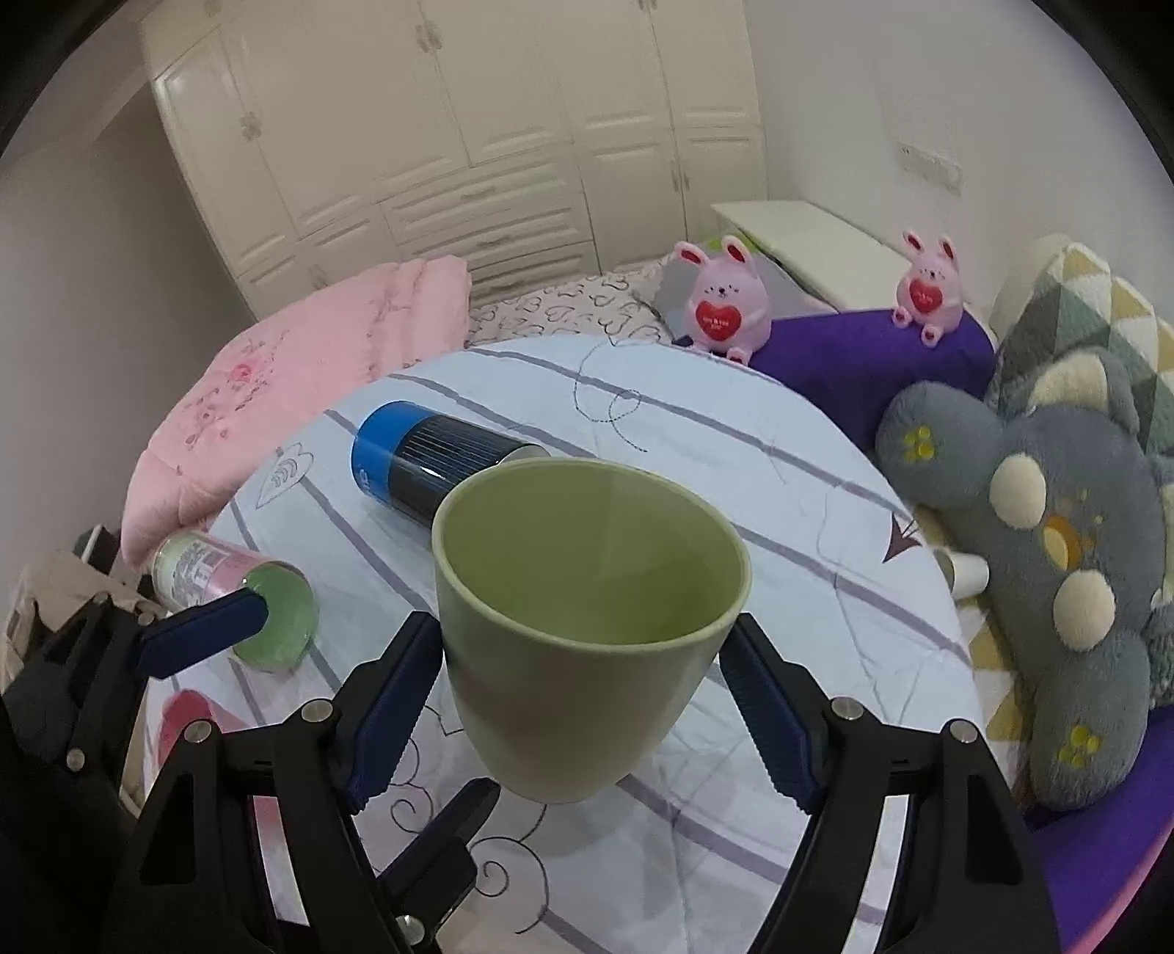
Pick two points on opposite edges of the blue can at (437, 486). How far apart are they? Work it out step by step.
Real size ≈ 5.6 cm
Endpoints: (425, 524), (460, 419)
Size in pixels = √((460 − 425)² + (524 − 419)²) = 111 px
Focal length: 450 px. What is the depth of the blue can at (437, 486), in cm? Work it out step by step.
Depth = focal length × real size ÷ size in pixels = 450 × 5.6 ÷ 111 = 22.7 cm
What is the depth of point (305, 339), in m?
0.960
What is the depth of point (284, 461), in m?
0.341
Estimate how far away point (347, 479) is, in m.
0.304
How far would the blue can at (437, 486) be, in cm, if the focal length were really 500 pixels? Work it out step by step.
Depth = focal length × real size ÷ size in pixels = 500 × 5.6 ÷ 111 = 25.2 cm
